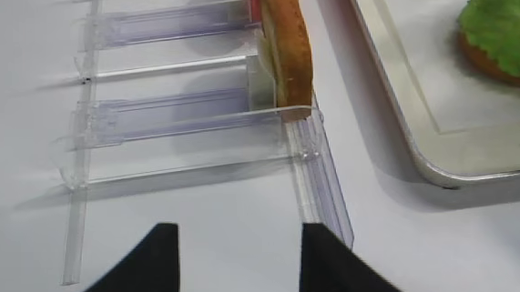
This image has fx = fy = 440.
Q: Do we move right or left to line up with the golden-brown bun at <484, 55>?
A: Right.
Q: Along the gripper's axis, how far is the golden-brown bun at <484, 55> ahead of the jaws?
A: 21.1 centimetres.
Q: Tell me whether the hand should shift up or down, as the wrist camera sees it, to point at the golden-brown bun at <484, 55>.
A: Up.
